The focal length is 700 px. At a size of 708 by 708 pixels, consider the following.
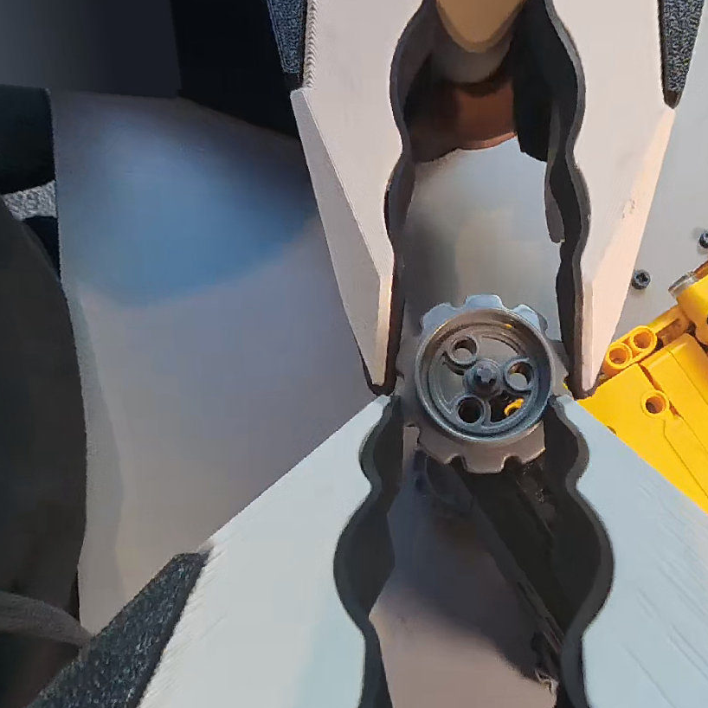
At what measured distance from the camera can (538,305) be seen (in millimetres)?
295

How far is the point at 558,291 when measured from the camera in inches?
6.26

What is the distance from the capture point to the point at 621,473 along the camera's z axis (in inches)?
4.02

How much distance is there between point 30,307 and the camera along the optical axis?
29.6cm

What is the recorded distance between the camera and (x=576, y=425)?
117 mm

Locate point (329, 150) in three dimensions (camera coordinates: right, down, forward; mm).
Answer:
(-3, -40, 159)

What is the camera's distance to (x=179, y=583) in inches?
3.54

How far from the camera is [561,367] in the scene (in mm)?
149

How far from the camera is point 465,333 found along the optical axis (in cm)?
15.4

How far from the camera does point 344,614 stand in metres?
0.081
